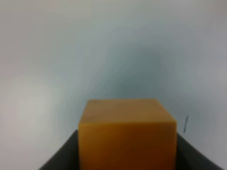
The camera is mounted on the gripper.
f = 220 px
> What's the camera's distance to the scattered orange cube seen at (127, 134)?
9.3 cm.
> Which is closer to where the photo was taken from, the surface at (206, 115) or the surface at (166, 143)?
The surface at (166, 143).
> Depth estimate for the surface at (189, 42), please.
26.7 cm.
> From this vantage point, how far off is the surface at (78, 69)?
24.7 cm.
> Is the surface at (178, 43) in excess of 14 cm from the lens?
Yes.
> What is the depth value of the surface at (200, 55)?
27.0 cm.
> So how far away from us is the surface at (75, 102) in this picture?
24.8 cm.
